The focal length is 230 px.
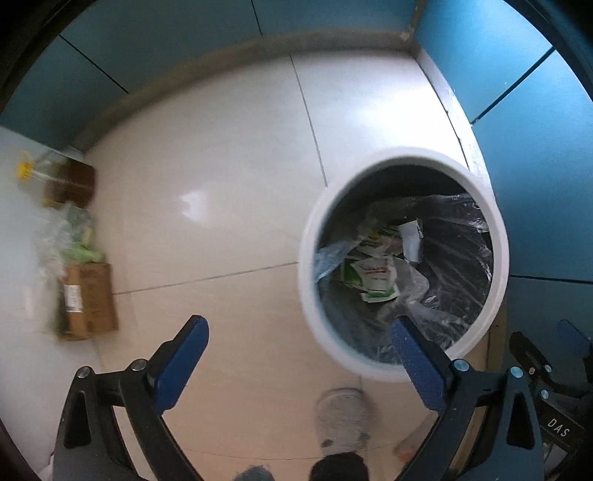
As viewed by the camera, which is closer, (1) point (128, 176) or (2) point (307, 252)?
(2) point (307, 252)

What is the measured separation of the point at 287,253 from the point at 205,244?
0.195 m

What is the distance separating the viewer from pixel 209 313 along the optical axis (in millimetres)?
490

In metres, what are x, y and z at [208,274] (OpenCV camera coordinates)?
(-0.203, 0.055, 0.492)

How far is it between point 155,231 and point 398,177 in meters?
0.561

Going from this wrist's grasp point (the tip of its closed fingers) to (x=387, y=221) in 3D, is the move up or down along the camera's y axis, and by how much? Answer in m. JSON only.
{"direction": "up", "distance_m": 0.078}

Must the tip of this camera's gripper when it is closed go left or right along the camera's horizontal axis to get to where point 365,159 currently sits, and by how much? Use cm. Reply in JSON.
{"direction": "right", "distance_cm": 7.1}

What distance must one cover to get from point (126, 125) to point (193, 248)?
21.87 inches

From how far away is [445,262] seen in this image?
28.1 centimetres

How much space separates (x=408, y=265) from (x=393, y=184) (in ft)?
0.476

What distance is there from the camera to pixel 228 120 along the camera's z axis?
0.496 meters

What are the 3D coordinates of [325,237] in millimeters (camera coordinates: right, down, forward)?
(31, -14, 237)

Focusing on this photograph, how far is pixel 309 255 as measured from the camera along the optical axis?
21.8 centimetres

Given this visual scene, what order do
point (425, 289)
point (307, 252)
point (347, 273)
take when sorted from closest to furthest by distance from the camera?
point (307, 252), point (425, 289), point (347, 273)

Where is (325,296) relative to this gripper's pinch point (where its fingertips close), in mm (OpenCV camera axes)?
(31, 14, 108)

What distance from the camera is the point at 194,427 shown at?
0.492 meters

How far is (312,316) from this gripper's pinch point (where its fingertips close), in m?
0.092

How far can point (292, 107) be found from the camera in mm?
483

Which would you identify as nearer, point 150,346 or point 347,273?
point 347,273

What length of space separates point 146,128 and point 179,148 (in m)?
0.196

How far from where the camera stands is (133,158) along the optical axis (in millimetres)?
521

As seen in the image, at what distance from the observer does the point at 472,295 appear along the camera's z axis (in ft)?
0.721

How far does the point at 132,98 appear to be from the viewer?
0.436 m

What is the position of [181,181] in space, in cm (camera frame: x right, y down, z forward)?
(-29.4, -17.7, 50.4)

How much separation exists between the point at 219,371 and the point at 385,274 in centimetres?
45.1

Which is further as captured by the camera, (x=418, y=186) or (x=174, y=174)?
(x=174, y=174)

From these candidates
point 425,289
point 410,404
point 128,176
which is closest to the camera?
point 425,289
